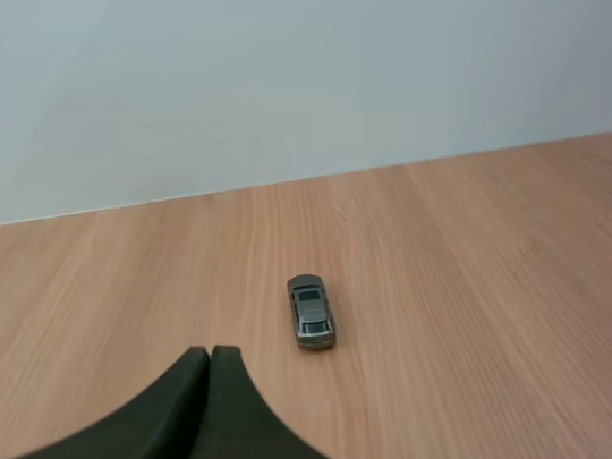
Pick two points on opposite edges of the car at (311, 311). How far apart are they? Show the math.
Actual span ≈ 2.5 cm
Edge pixels: (291, 315), (329, 308)
Span in pixels = sqrt((329 - 291)^2 + (315 - 308)^2) = 39 px
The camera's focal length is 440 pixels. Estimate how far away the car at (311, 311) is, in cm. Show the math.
Distance from the camera = focal length * actual span / span in pixels = 440 * 2.5 / 39 = 28.2 cm
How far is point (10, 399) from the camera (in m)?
0.298
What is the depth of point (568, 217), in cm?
34.9
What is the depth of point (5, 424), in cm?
28.1
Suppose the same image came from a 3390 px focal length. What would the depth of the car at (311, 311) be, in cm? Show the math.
Distance from the camera = focal length * actual span / span in pixels = 3390 * 2.5 / 39 = 217.3 cm
